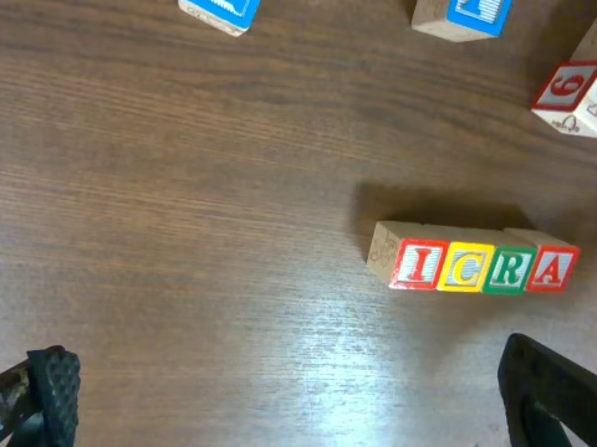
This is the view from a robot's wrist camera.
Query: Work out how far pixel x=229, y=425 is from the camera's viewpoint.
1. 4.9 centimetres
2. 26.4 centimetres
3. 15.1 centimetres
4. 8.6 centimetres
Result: 2
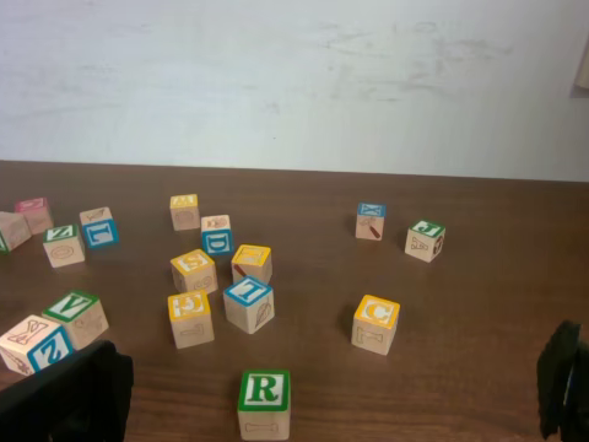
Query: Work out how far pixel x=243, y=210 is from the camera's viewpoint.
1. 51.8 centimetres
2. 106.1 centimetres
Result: 1
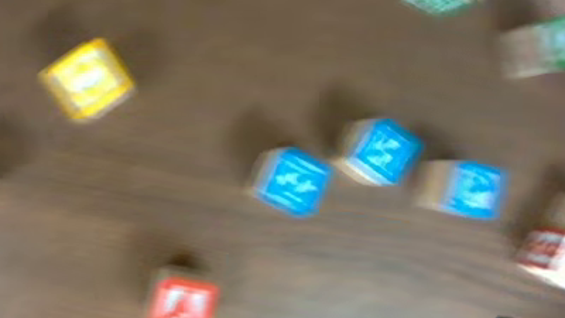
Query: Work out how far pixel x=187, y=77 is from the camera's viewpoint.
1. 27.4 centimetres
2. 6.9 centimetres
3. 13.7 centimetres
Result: 1
